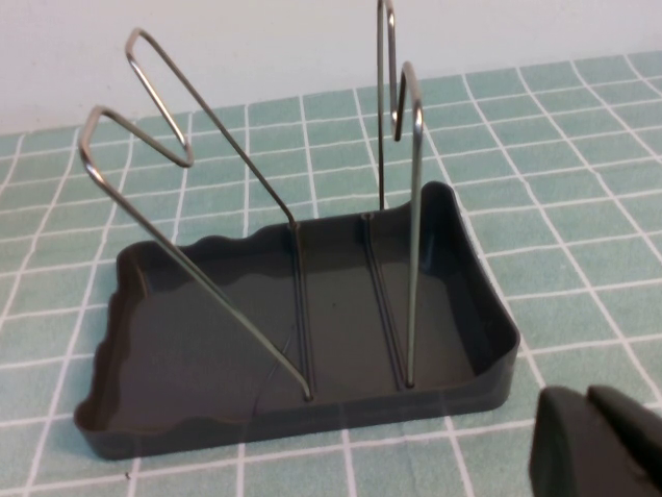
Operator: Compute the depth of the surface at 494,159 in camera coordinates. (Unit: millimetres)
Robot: 480 millimetres
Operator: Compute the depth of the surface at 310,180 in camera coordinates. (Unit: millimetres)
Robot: 478 millimetres
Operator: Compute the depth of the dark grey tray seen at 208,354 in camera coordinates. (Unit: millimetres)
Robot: 344 millimetres
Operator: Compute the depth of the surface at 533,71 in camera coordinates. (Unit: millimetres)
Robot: 583 millimetres
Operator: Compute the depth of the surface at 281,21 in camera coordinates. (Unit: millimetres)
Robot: 539 millimetres
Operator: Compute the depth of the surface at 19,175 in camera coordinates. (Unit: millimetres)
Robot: 510 millimetres
